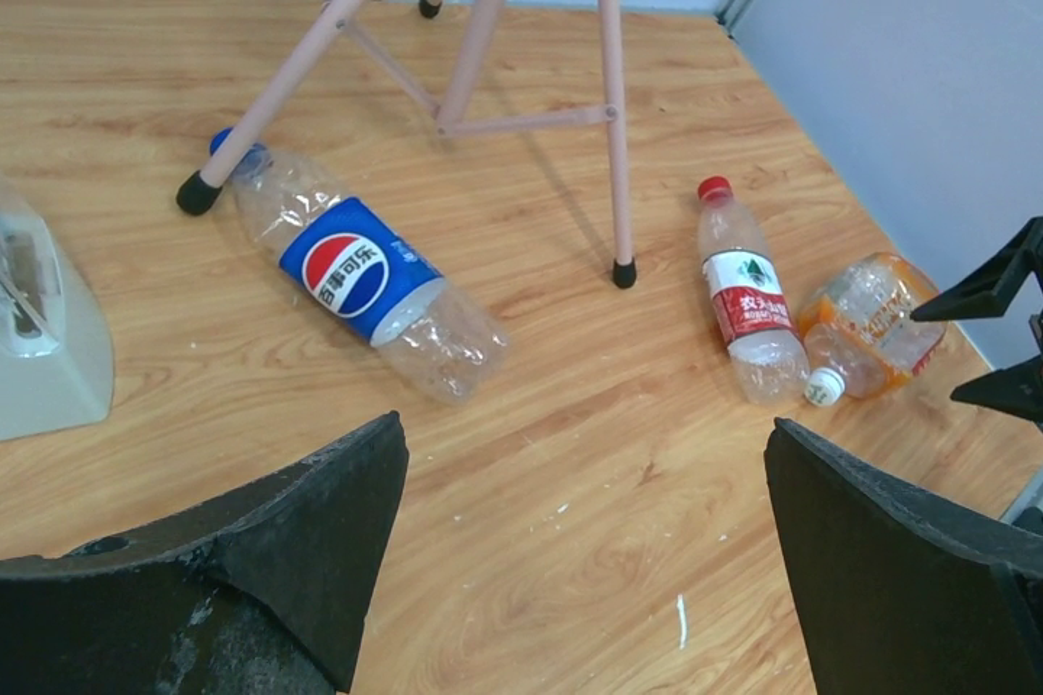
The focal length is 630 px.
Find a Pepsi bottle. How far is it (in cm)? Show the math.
Position in the image: (329, 242)
Opposite edges: (328, 310), (395, 235)
Apparent span = √((395 - 328)² + (310 - 235)²) = 101 px
Real span ≈ 6.2 cm
Distance = focal length · real span / apparent span = 630 · 6.2 / 101 = 38.7 cm
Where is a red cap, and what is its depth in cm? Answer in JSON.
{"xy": [713, 184], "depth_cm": 60.2}
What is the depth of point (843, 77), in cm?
84.2
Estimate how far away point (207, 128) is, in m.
0.436
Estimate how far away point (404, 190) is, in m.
0.485
